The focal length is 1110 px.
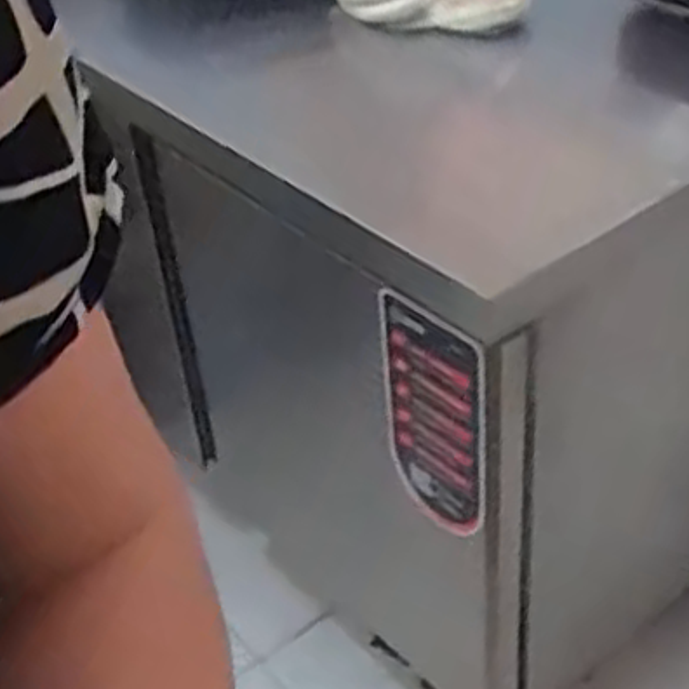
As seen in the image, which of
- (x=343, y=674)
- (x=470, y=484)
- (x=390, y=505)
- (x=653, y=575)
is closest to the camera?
(x=470, y=484)

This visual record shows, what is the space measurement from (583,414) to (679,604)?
0.324 metres

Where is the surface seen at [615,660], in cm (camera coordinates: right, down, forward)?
(41.8, 48.8, 168.3)

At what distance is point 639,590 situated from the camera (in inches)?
66.65

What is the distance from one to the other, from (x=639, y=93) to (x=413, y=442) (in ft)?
1.648

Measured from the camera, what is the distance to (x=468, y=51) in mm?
1249

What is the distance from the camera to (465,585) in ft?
3.716

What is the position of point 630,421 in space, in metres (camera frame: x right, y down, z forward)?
(0.433, 0.117, 1.652)

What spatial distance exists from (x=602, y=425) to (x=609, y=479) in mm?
91

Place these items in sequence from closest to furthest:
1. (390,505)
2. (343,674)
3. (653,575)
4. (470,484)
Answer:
(470,484) < (390,505) < (343,674) < (653,575)

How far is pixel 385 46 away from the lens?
4.413 ft

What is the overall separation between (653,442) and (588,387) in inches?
5.07

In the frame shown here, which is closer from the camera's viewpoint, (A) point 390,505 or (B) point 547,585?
(A) point 390,505

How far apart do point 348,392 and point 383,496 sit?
0.120 metres

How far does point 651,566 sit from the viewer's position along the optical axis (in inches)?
66.31

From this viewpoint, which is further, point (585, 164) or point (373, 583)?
point (373, 583)

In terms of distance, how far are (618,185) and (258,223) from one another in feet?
1.149

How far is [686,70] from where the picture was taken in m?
1.158

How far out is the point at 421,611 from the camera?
3.984 feet

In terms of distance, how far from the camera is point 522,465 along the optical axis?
3.259 ft

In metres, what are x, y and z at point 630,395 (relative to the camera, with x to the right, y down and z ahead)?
(0.426, 0.076, 1.623)

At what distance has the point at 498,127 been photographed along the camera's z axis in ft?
4.066

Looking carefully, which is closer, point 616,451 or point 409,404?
point 409,404
